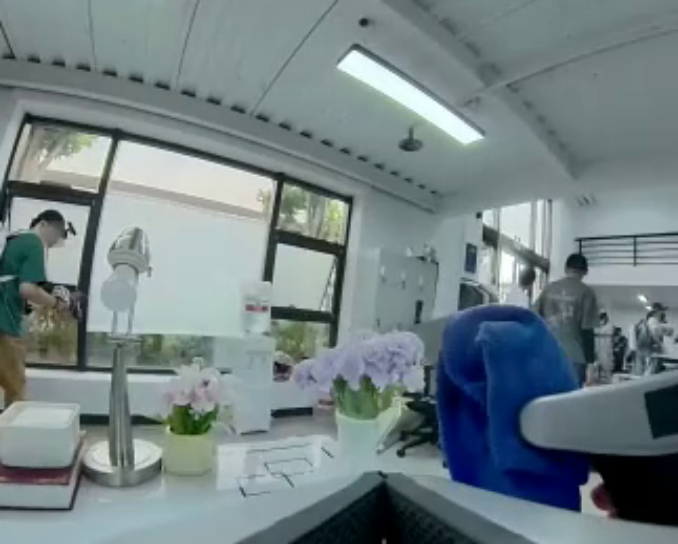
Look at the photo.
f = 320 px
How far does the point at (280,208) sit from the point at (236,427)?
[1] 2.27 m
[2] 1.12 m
[1] 2.27 m
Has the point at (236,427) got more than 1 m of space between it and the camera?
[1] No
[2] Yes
[2] Yes
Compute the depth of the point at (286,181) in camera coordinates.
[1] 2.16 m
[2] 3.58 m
[2] 3.58 m
